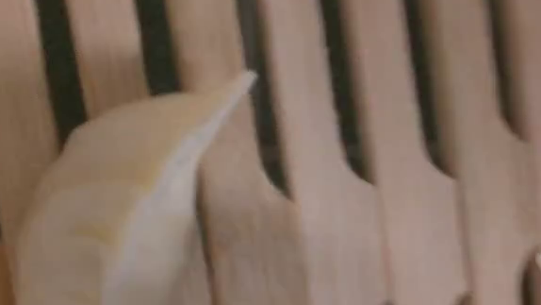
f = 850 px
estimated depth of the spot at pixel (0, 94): 0.13 metres
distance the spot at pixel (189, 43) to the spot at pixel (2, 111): 0.03 metres
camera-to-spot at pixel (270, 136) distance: 0.15 metres
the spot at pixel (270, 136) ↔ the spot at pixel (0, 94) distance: 0.04 metres
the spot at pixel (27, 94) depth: 0.13 metres
